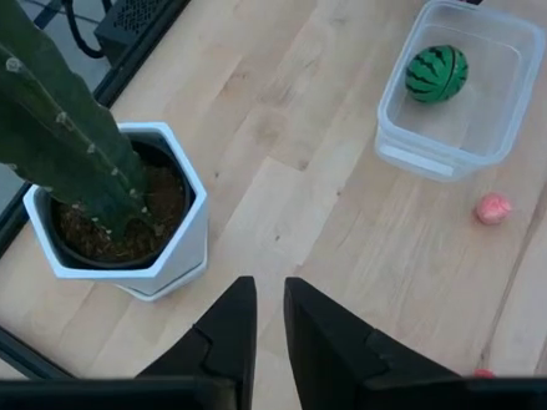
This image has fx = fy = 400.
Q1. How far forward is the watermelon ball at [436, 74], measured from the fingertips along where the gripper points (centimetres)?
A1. The watermelon ball at [436, 74] is 37.0 cm ahead.

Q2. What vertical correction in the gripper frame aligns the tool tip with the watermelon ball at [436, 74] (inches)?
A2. Move 2.5 in up.

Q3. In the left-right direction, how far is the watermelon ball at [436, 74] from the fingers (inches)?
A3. Looks like 8.1 in to the right.

